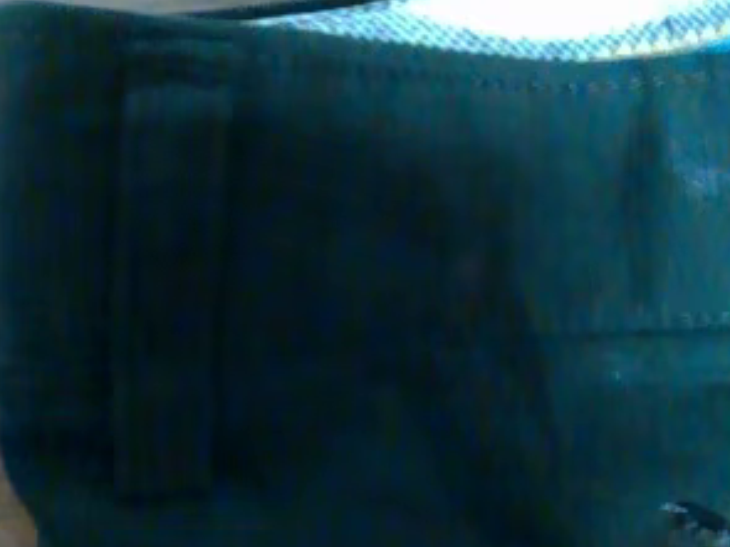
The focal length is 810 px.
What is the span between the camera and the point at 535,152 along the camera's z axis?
0.137m

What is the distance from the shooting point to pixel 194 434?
0.399 ft

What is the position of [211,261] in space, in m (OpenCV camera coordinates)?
(-0.024, -0.002, 0.124)

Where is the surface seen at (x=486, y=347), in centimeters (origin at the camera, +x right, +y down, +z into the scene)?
(1.9, 1.2, 13.3)

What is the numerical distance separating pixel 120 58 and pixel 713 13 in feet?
0.335

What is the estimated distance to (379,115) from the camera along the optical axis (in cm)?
13.2

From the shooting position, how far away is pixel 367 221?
0.429 feet

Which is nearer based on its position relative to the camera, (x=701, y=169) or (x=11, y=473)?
(x=11, y=473)

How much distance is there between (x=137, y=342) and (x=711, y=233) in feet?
0.315

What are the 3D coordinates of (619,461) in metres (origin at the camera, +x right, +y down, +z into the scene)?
(0.040, 0.030, 0.134)

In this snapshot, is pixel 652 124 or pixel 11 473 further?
pixel 652 124

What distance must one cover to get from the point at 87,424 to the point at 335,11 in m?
0.078

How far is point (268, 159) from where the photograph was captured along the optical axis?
0.417ft

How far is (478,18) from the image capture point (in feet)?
0.453

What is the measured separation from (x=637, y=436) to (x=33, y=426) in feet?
0.313

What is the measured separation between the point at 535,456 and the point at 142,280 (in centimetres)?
6.8

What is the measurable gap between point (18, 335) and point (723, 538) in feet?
0.318

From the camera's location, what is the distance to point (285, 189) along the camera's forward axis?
128 mm

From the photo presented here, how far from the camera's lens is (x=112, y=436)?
119 millimetres

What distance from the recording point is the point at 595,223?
138 mm
